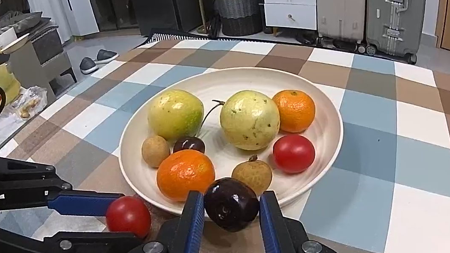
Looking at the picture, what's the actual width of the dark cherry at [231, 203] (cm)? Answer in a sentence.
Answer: That'd be about 2.8 centimetres.
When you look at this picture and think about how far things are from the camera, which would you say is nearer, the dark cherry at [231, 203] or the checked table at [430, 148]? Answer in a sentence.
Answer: That would be the dark cherry.
